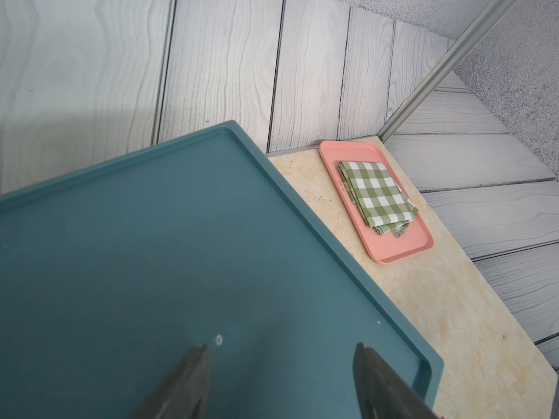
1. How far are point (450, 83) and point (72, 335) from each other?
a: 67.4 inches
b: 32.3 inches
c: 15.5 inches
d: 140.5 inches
b
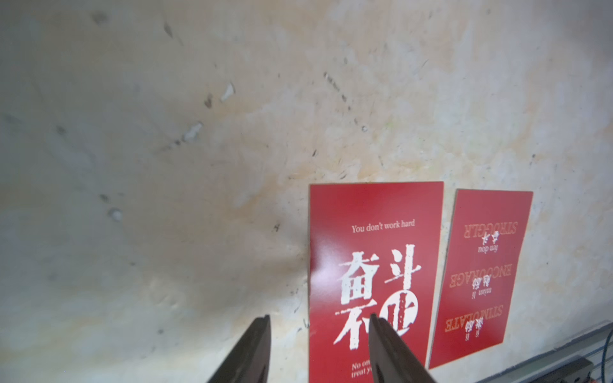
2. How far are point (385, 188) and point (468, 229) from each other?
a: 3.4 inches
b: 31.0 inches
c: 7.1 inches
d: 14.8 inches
a
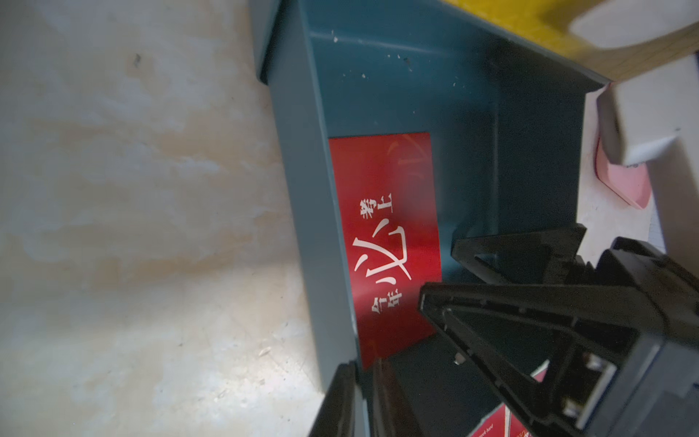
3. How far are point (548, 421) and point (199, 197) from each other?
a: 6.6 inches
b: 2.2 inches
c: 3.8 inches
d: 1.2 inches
a
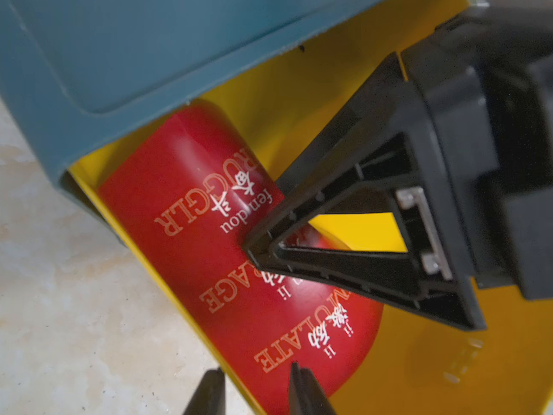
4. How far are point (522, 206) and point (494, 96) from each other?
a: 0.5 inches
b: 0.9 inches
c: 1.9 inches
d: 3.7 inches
b
